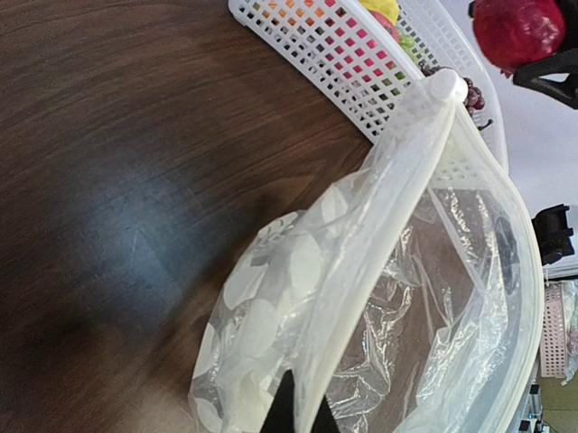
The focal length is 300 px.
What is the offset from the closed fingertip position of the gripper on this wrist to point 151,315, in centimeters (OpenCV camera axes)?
(-8.3, -0.2, 6.1)

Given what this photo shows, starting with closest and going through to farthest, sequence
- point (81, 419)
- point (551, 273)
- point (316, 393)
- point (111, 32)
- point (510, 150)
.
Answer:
point (316, 393) < point (81, 419) < point (111, 32) < point (510, 150) < point (551, 273)

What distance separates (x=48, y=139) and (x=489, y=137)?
1.363 feet

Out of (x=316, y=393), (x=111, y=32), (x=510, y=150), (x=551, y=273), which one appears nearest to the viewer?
(x=316, y=393)

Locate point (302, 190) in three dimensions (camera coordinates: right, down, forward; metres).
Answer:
(0.005, -0.027, 0.235)

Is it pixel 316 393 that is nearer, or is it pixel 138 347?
pixel 316 393

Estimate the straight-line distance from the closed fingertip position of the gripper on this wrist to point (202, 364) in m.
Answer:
0.09

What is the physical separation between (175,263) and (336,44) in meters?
0.19

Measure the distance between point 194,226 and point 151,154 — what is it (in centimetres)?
5.3

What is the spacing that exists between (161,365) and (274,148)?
0.17 metres

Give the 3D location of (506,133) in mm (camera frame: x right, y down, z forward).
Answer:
(456, -201, 534)

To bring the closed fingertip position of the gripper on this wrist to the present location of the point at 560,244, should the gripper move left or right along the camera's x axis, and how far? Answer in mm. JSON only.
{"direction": "right", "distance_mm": 423}

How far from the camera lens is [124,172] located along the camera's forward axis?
0.16 m

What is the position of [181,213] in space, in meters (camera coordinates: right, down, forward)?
(-0.070, -0.007, 0.176)

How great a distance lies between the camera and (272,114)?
0.23m

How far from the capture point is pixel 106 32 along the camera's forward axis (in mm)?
159

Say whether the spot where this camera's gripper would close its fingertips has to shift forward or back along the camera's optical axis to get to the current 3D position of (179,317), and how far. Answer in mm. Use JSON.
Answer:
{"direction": "forward", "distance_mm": 70}

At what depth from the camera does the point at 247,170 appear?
0.687ft

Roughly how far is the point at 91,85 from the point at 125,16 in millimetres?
71

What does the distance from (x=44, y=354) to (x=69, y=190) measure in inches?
3.61

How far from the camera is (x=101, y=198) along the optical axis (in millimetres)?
149

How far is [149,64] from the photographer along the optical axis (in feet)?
0.58

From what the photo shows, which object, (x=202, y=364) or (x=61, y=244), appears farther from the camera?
(x=202, y=364)

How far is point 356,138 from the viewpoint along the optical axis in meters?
0.29

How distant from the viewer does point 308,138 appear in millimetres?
250

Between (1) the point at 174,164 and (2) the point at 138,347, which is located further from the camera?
(1) the point at 174,164

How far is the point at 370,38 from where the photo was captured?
17.7 centimetres
